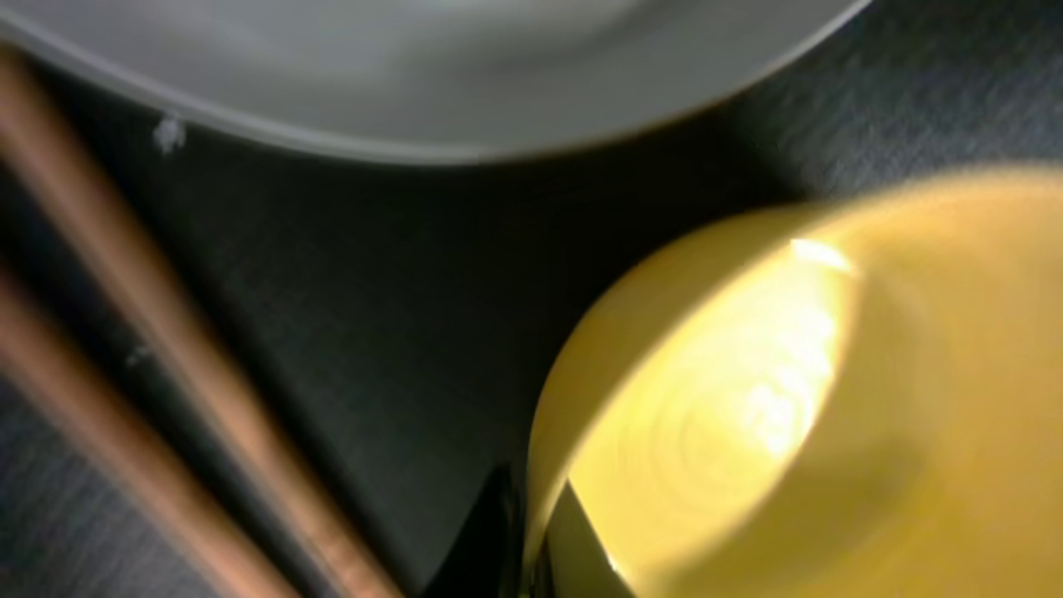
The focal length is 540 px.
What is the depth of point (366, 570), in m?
0.119
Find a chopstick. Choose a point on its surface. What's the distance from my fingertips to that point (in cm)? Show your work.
Where the fingertips would meet: pixel (527, 490), depth: about 9.5 cm
Chopstick: pixel (78, 200), depth: about 8.5 cm
Forward = object depth - fingertip depth = 8.5 - 9.5 = -1.0 cm
Right of the fingertips: about -7.1 cm
Down from the fingertips: about -5.0 cm
Distance = sqrt(forward^2 + right^2 + down^2) = sqrt((-1.0)^2 + (-7.1)^2 + (-5.0)^2) = 8.7 cm
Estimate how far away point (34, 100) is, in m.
0.081
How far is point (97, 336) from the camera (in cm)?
9.4
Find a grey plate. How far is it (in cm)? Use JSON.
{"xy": [263, 67], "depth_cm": 8.2}
